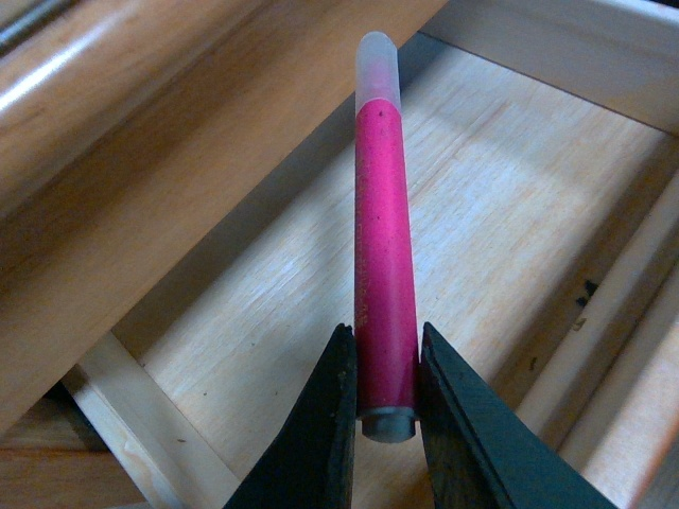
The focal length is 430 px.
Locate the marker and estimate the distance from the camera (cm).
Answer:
(385, 244), 10.6 cm

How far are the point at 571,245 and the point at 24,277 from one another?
0.883 feet

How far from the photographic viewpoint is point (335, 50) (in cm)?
16.2

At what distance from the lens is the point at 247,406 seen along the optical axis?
245 millimetres

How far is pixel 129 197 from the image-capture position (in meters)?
0.128

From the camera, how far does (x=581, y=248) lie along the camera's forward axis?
255mm

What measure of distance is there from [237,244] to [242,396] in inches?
4.00

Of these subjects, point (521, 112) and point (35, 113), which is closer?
point (35, 113)

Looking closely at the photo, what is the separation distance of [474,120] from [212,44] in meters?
0.249

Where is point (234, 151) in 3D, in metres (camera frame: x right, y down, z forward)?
(-0.037, -0.039, 0.152)

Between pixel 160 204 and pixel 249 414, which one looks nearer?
pixel 160 204

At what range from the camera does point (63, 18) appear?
8.6 centimetres

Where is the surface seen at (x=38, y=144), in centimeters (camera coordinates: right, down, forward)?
(-6.3, -2.4, 8.8)

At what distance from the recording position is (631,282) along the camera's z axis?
0.179 metres

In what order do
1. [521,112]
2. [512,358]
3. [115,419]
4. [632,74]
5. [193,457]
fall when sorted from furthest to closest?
[521,112], [632,74], [512,358], [193,457], [115,419]

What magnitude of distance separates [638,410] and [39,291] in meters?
0.175

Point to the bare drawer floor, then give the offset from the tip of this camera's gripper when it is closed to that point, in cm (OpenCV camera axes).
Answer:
(508,211), offset (10.1, -5.0, 17.3)

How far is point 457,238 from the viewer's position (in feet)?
0.895

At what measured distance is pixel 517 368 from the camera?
0.232m
